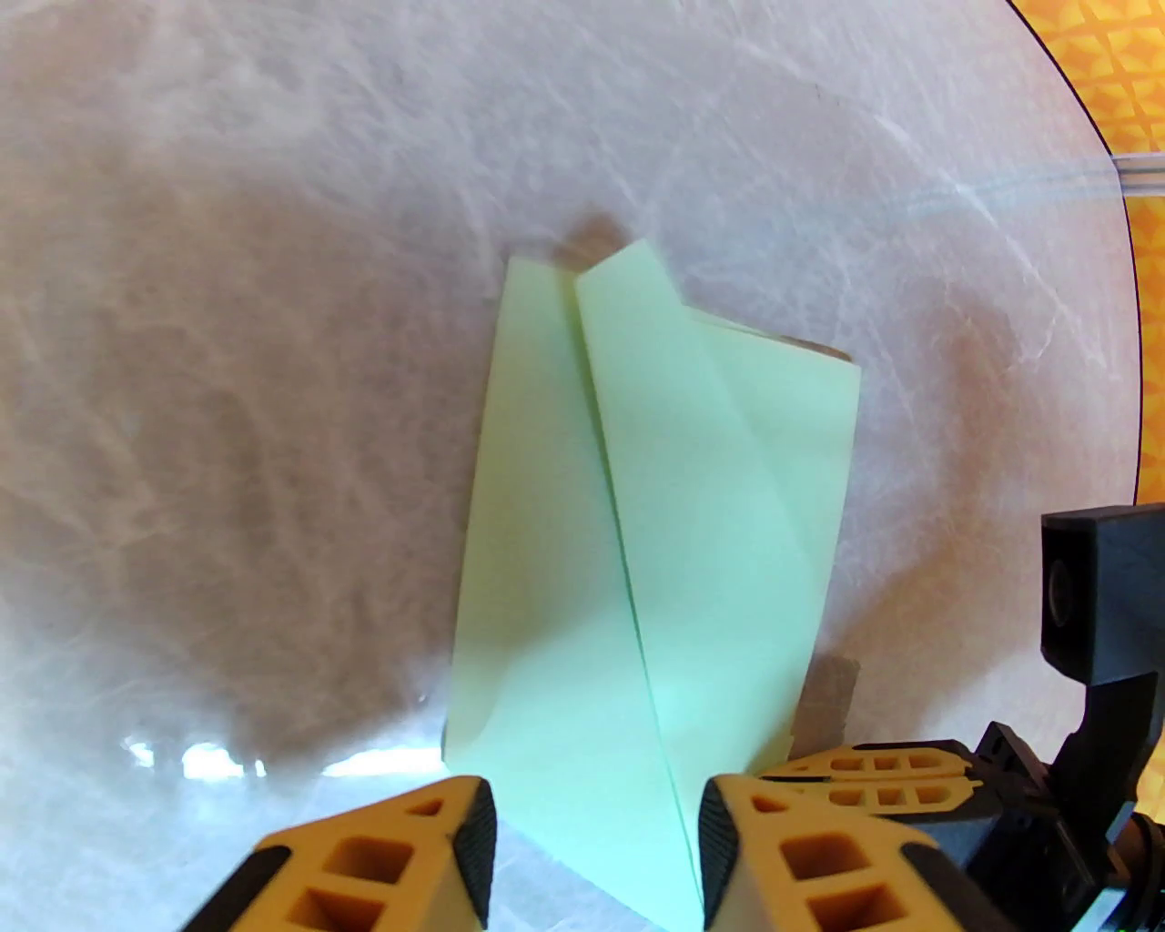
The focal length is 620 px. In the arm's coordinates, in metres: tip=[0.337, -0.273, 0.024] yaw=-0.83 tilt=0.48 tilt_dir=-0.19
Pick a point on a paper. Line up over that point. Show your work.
Paper: at (638, 545)
Spot straight below the gripper: (495, 698)
Error right in the picture ≈ 0.032 m
Error up in the picture ≈ 0.028 m
Picture right, in the arm's axes = (cos(yaw), sin(yaw)) = (cos(-0.83), sin(-0.83)) = (0.675, -0.738)
Picture up, in the arm's axes = (-sin(yaw), cos(yaw)) = (0.738, 0.675)
Move = error right * picture right + error up * picture up = 0.032 * (0.675, -0.738) + 0.028 * (0.738, 0.675) = (0.042, -0.005) m
Goal = tip + move = (0.337, -0.273) + (0.042, -0.005) = (0.379, -0.278) m
Length of the move = sqrt(0.042^2 + (-0.005)^2) = 0.042 m
Lined up before moving (within 0.02 m)? 0.042 >= 0.02, so no
